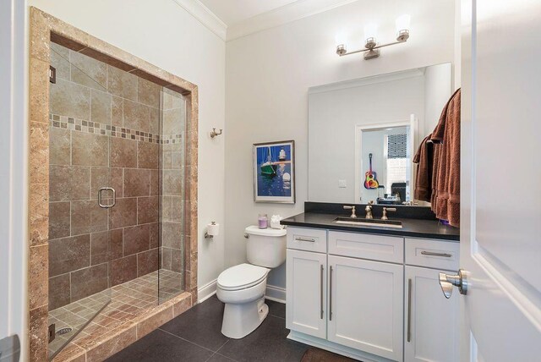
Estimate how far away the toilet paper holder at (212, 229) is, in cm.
246.9
